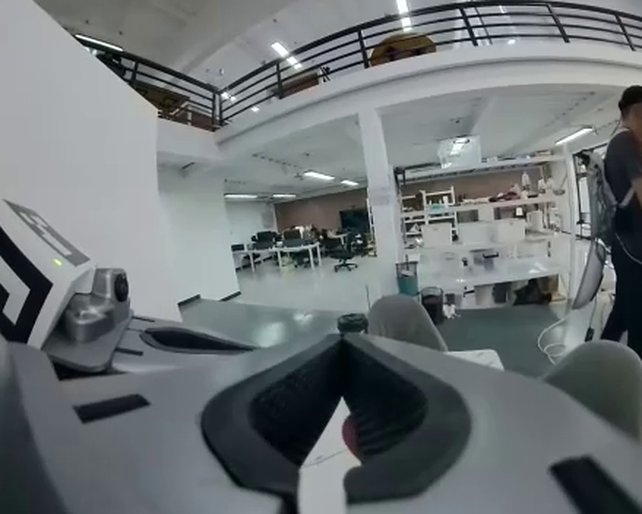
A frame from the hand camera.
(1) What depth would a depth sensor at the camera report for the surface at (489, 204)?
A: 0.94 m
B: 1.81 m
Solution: B
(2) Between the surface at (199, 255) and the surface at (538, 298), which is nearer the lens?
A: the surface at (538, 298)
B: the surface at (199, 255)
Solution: A
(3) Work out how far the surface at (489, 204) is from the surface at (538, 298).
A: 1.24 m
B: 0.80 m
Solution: A
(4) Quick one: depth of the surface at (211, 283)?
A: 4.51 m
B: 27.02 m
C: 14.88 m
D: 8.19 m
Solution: A
